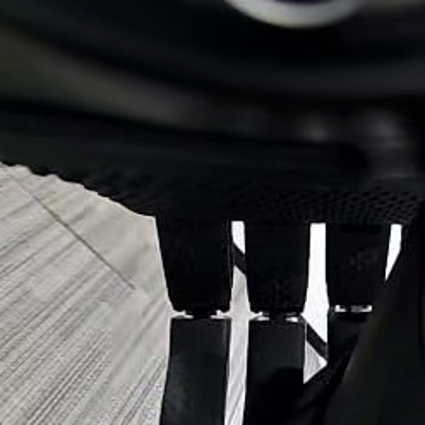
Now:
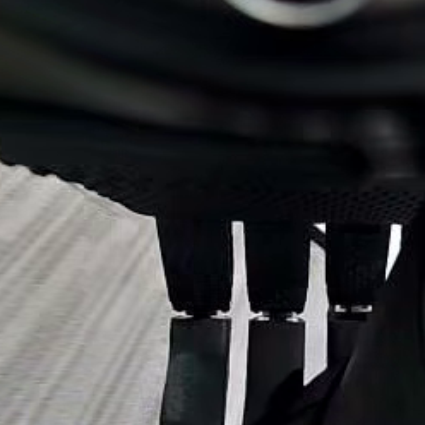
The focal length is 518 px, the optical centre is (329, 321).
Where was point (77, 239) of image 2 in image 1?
[89, 295]
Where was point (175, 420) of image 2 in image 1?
on the gripper
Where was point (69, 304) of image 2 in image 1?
[77, 352]
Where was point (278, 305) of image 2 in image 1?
moved
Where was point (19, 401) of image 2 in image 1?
out of view
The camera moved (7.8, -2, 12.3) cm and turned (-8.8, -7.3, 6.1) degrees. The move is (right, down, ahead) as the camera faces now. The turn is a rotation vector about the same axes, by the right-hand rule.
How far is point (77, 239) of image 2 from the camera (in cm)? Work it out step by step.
Match in image 1: (89, 295)
Lens distortion: small
With the camera's turn undone = (89, 295) rotated by (8.8, 7.3, -6.1) degrees = (157, 239)
Disparity in x = 157 - 77 = 80 px
Pixels from centre = 157 - 329 = -172 px
Depth = (focal length * move right - pixels from centre * move ahead) / disparity = (518 * 7.8 - (-172) * 12.3) / 80 = (4040.4 - (-2115.6)) / 80 = 6156 / 80 = 77.0 cm
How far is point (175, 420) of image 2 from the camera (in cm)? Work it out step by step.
Match in image 1: it moves with the camera, so can't triangulate
Estimated depth ~ 14.3 cm
